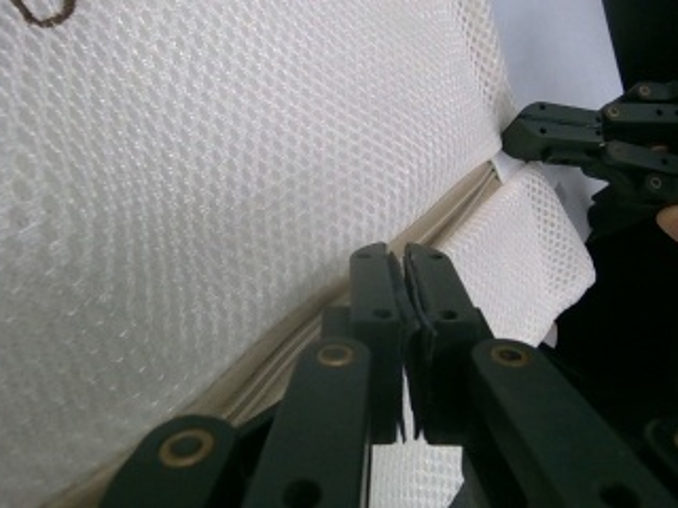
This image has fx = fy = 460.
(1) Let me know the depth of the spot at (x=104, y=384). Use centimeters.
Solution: 10.0 cm
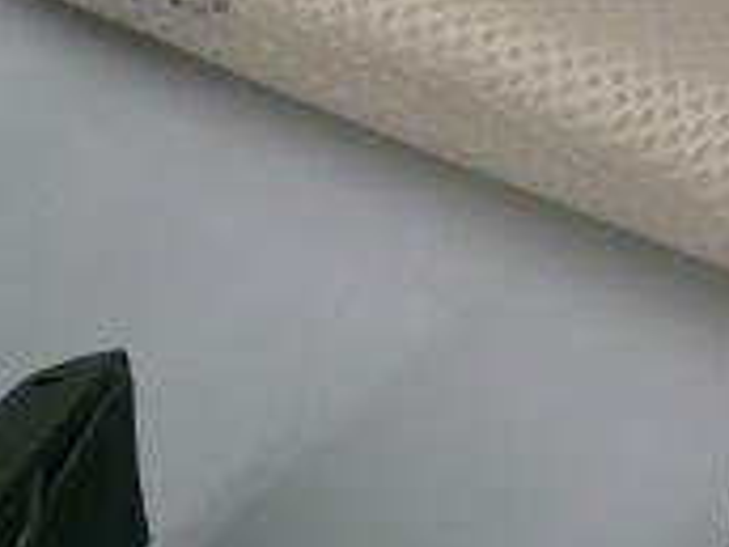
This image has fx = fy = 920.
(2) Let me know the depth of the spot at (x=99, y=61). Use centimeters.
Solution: 17.9 cm
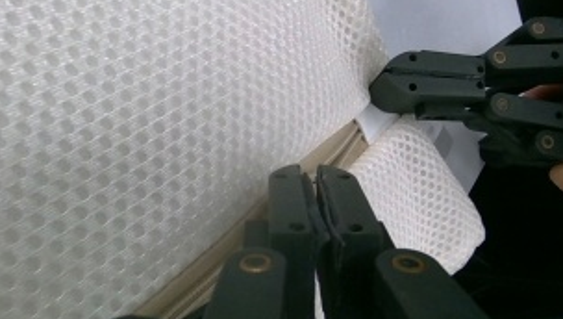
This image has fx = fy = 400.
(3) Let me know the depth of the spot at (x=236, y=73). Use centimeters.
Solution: 12.7 cm
